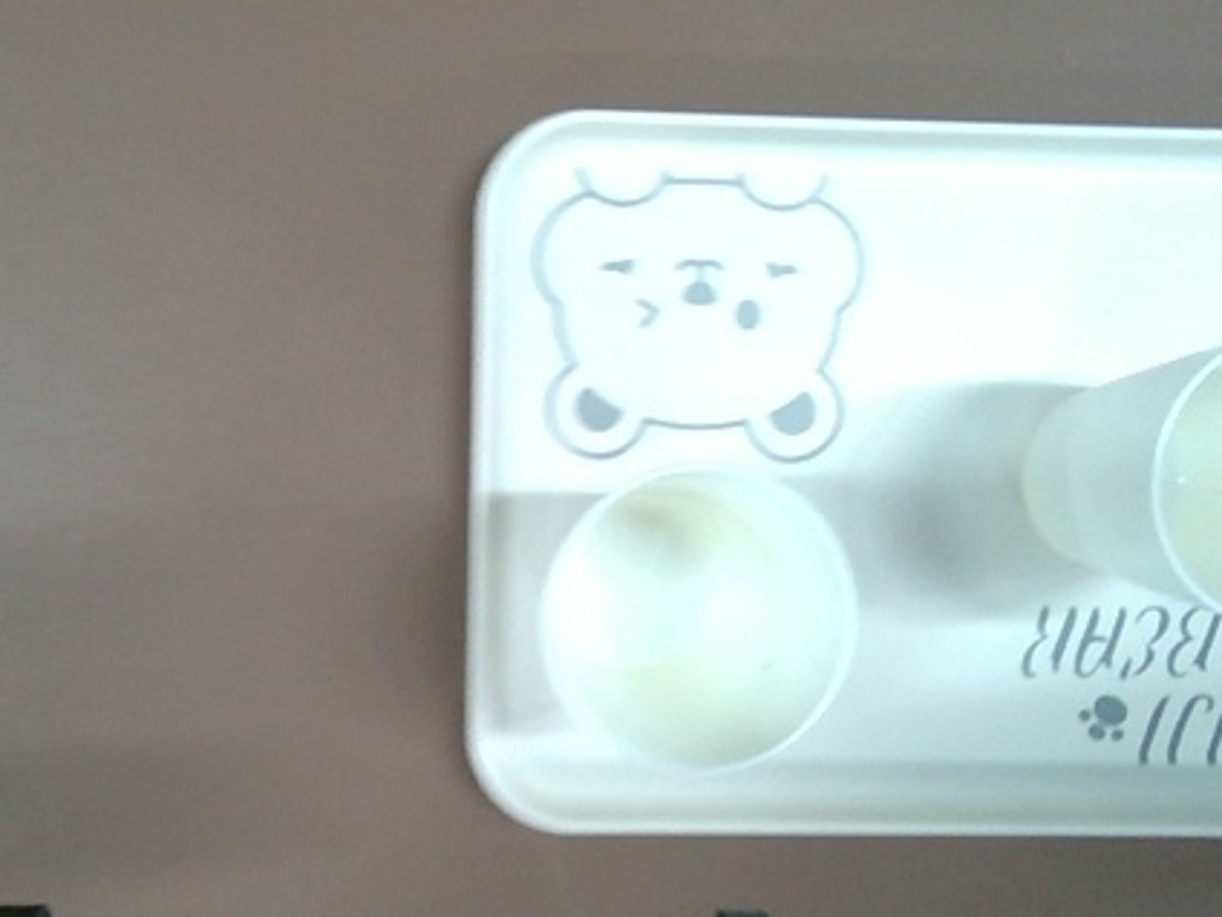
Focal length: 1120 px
- Any idea how wide the cup near column 696, row 601 is? Give it in millimeters. Digits only.
= 96
- How far into the scene is the cream bear tray near column 837, row 307, counting from the camera? Give it in millimeters. Digits only.
= 351
- What's the distance from my viewpoint to the cup near column 696, row 601? Give it in millimeters. Digits only.
= 356
